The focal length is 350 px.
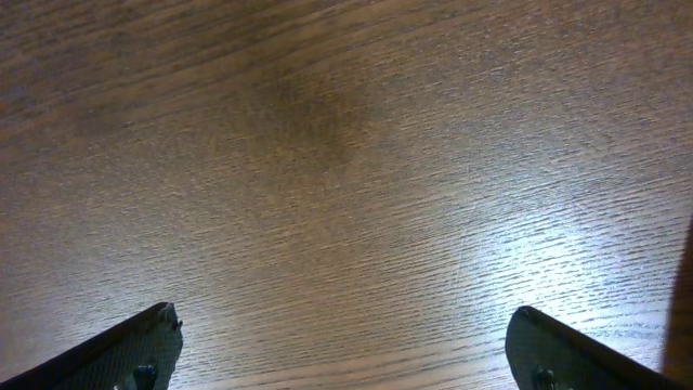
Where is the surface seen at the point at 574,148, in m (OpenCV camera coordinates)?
(0.100, -0.019, 0.151)

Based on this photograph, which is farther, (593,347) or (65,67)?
(65,67)

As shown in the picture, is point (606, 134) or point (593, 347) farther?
point (606, 134)

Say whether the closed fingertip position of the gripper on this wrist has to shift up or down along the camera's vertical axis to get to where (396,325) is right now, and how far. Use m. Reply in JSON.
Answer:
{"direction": "down", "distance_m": 0.032}

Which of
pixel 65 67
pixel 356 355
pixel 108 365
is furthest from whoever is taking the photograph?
pixel 356 355

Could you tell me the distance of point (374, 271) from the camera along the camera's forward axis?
0.558ft

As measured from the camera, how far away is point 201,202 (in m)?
0.162

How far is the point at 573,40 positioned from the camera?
139 millimetres

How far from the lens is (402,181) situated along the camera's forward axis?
15.7 centimetres

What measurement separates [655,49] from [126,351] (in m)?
0.204

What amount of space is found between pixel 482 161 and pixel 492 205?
2.1 cm

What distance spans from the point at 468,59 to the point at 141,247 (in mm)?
172

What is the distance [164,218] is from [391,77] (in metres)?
0.122

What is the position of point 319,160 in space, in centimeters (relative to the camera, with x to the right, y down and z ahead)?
(-1.0, -1.4, 15.5)

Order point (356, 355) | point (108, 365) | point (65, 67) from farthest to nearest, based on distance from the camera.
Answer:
1. point (356, 355)
2. point (65, 67)
3. point (108, 365)

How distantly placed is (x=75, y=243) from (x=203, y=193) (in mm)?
72

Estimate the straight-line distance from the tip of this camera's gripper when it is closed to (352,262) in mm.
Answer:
74

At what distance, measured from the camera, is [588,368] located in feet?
0.214

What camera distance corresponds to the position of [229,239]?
0.167 meters

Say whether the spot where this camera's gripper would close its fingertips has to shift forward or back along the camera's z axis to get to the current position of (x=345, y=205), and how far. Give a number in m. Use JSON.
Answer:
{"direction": "forward", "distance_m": 0.066}

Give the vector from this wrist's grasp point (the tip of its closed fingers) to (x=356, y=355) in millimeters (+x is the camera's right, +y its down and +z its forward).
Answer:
(7, 51, 90)

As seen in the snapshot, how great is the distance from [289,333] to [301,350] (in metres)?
0.012

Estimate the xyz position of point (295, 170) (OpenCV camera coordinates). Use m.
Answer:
(-0.021, -0.010, 0.156)

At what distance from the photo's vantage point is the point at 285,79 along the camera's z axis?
0.145 metres

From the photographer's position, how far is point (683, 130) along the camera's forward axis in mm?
148

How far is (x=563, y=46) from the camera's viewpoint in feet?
0.458

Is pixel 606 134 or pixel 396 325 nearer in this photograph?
pixel 606 134
